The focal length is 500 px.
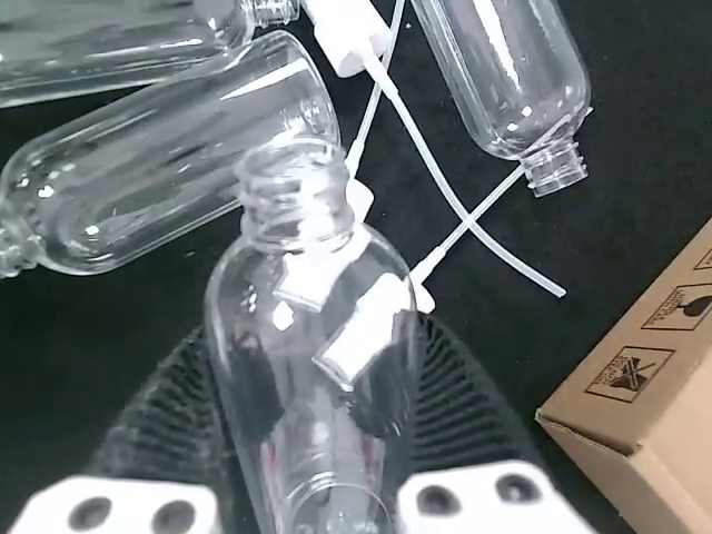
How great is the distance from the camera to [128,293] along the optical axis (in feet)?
0.568

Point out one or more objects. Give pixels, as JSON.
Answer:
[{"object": "clear bottle", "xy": [310, 367]}]

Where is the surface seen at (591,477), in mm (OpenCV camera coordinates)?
(87, 77, 181)

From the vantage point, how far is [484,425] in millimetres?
93

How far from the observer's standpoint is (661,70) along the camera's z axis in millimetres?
209

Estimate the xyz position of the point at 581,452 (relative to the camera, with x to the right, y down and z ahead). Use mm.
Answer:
(77, 63, 168)

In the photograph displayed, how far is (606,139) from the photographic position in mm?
202

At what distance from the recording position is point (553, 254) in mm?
195

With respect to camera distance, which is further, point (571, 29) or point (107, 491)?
point (571, 29)

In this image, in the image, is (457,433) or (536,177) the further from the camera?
(536,177)

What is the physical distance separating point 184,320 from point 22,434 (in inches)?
2.43

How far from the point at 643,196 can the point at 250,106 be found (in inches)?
6.14

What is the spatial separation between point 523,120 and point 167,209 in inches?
4.76

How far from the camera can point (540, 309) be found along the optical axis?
193 mm

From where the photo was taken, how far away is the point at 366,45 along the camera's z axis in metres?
0.175

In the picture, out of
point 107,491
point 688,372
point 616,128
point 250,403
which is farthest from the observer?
point 616,128

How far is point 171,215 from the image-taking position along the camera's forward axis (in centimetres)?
16.2
